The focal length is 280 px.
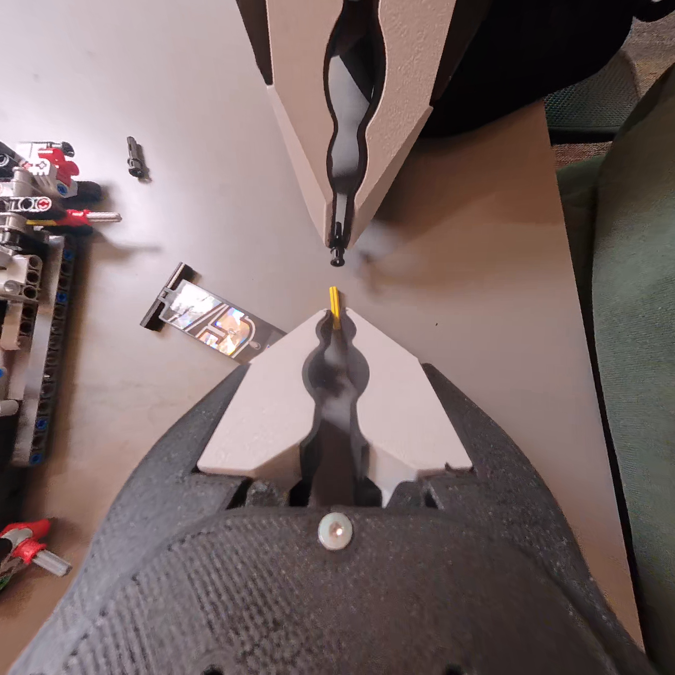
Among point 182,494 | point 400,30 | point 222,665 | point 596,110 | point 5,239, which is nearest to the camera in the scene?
point 222,665

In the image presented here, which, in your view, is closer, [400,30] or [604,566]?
[400,30]

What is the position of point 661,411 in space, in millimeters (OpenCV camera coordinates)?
(136, 31, 119)

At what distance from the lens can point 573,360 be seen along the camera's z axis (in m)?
0.152

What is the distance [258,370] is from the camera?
0.093 metres

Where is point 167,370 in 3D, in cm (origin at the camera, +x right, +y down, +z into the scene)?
(-9.1, 1.7, 15.2)

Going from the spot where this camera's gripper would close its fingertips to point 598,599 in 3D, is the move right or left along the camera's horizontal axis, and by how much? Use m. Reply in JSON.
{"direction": "right", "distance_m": 0.042}

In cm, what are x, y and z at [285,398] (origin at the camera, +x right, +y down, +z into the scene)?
(-1.5, 1.8, 8.2)

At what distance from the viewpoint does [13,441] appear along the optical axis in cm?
13.7

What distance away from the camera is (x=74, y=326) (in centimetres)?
15.5

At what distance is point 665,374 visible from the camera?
11.8 cm

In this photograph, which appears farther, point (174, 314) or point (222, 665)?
point (174, 314)

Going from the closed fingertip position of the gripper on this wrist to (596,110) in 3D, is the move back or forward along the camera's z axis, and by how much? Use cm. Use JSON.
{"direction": "forward", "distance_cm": 9.9}

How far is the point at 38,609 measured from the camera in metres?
0.132

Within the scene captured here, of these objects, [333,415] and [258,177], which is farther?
[258,177]

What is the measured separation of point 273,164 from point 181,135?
61 millimetres

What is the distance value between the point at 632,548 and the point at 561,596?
6.22 inches

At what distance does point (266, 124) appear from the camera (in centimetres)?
17.6

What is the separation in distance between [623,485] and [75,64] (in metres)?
0.390

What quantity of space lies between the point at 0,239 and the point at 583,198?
1.037ft

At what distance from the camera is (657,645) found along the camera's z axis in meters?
0.127

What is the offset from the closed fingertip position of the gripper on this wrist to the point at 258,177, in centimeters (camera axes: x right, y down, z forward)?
(-4.8, -8.1, 1.7)

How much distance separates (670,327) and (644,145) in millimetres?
110

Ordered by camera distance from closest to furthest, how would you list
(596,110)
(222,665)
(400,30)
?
(222,665)
(400,30)
(596,110)

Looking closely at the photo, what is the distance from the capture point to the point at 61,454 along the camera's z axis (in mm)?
144

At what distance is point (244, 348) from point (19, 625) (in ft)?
0.539

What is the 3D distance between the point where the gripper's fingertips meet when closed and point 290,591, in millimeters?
122
